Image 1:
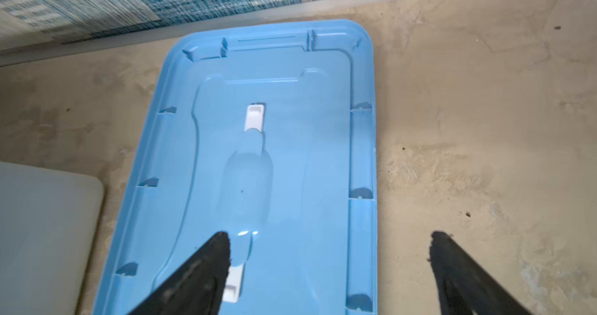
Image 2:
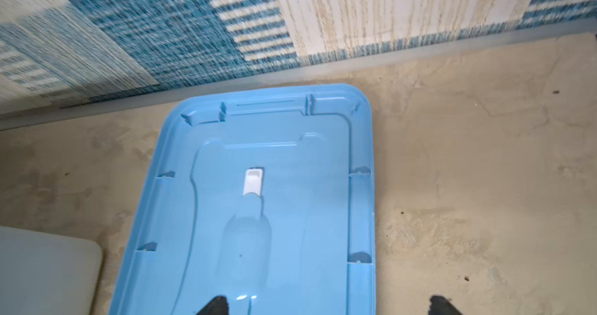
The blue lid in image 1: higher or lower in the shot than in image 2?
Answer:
higher
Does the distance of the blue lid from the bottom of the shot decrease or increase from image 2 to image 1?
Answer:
increase
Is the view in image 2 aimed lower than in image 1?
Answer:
no
